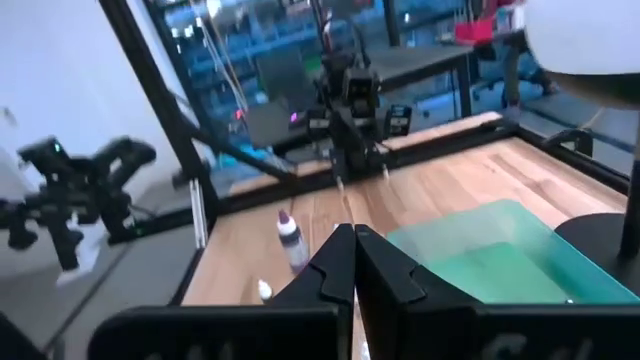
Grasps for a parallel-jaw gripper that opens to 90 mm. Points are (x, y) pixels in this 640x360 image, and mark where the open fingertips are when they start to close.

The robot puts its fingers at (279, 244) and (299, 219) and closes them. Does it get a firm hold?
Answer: Yes

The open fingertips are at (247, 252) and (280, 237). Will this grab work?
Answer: No

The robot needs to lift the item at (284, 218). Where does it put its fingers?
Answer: [[273, 238], [304, 225]]

